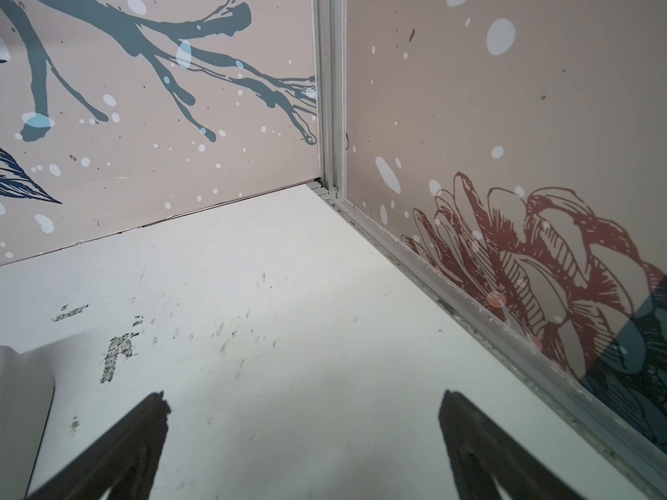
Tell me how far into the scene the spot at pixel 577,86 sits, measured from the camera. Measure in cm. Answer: Roughly 20.6 cm
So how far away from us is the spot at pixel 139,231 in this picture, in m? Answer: Roughly 0.383 m
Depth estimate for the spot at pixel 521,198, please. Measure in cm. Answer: Roughly 26.4 cm
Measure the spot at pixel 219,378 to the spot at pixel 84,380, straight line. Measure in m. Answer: Roughly 0.115 m
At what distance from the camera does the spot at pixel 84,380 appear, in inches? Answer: Roughly 8.3 in
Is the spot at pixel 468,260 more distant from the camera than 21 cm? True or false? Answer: True
